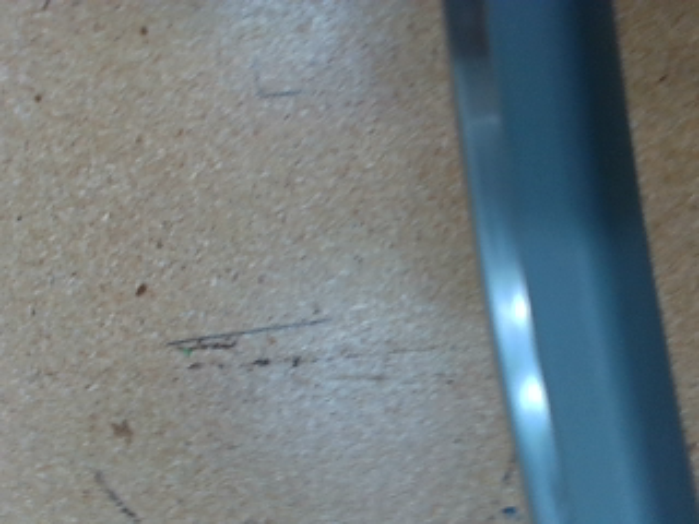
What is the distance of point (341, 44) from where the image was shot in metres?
0.242

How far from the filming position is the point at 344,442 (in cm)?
24.5

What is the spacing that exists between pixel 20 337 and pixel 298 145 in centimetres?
12.6

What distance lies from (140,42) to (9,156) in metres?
0.064

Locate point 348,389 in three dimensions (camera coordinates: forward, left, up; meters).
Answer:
(0.245, 0.004, -0.048)

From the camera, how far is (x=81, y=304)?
9.81 inches

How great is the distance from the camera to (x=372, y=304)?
24.4cm

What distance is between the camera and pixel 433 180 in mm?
241

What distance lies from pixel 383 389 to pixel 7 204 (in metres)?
0.155

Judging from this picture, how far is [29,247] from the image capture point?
250 millimetres

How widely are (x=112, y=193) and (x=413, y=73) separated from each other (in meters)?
0.119

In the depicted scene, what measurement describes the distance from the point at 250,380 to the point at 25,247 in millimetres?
97

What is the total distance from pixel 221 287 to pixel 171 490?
7.8cm

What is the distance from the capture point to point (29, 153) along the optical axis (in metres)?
0.248

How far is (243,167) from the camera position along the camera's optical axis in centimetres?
24.5

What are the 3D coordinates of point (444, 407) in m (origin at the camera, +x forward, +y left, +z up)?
(0.243, -0.031, -0.054)

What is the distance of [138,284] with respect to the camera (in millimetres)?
248

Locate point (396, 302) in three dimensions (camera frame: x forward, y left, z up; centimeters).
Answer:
(24.3, -1.3, -1.6)
